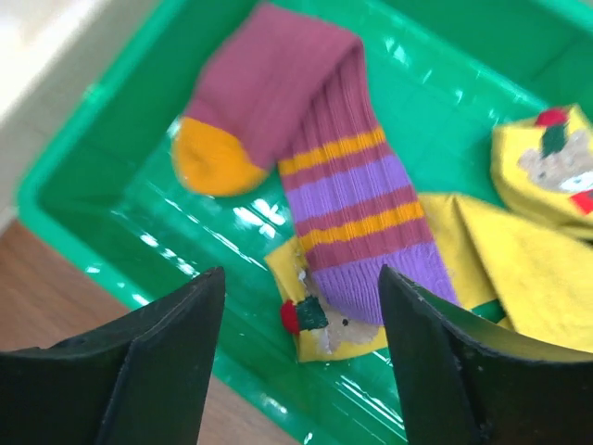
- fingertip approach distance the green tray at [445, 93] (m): 0.131
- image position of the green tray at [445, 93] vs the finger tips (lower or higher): higher
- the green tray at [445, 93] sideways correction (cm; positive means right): +9.1
